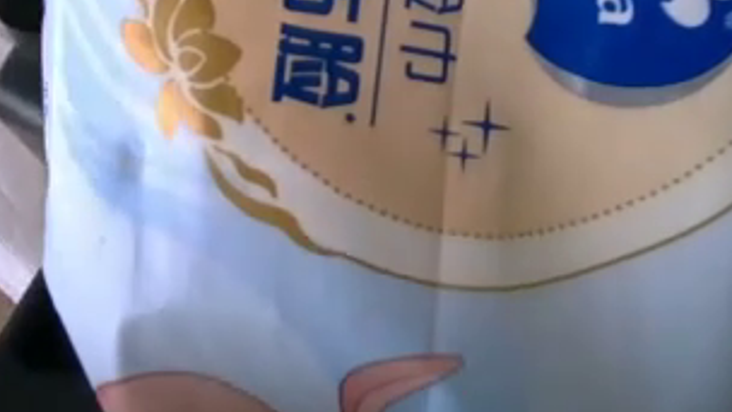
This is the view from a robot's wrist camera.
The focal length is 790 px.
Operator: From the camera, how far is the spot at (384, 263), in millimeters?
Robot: Approx. 68 millimeters
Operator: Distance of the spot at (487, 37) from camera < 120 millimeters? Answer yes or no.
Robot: Yes
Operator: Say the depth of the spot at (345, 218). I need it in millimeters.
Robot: Approx. 67 millimeters
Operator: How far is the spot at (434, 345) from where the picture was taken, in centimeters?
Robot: Approx. 6.9 centimeters
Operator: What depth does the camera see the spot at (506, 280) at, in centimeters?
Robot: Approx. 6.9 centimeters
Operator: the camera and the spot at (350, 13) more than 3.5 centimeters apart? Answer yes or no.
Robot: Yes
